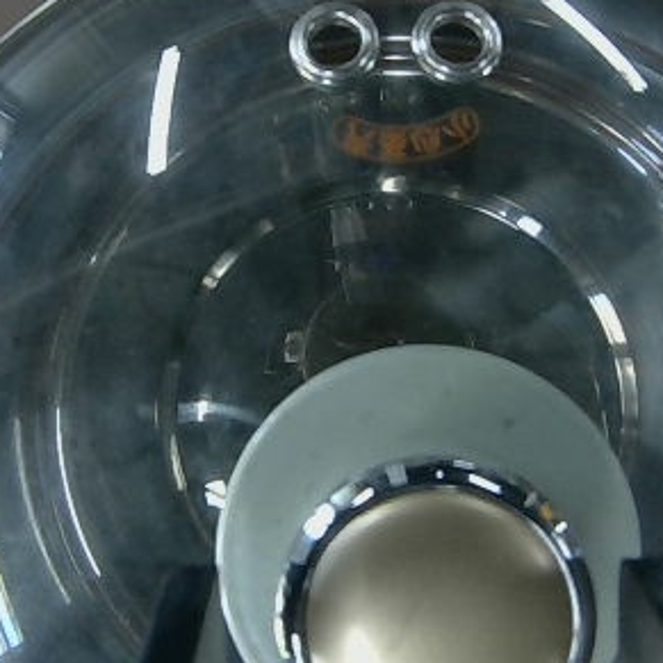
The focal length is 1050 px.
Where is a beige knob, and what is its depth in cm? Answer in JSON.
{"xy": [440, 616], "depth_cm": 14.0}
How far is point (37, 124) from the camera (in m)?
0.209
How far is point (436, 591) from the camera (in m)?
0.141
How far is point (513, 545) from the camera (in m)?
0.141
